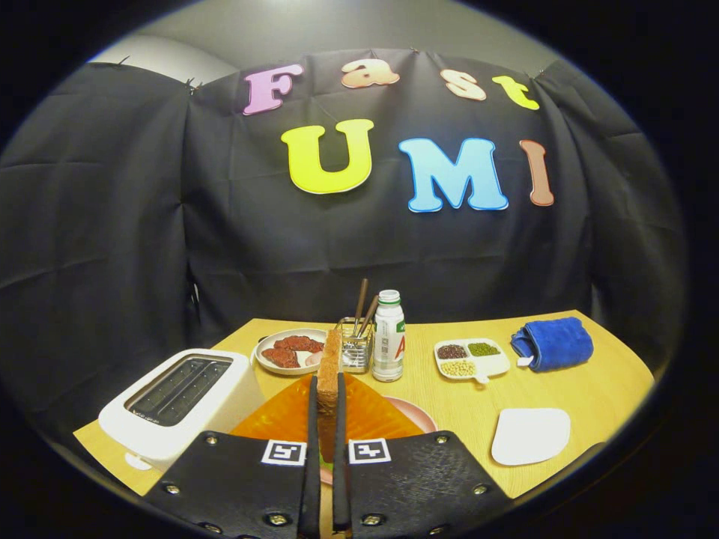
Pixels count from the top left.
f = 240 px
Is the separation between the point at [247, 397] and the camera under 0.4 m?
yes
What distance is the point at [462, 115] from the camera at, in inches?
Its depth is about 25.5 in.
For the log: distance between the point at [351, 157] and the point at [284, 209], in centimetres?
approx 29.8 cm
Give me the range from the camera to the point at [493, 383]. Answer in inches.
Depth: 14.2 in.
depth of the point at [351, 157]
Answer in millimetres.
711 mm.
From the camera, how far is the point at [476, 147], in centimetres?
I'd estimate 66.7 cm.
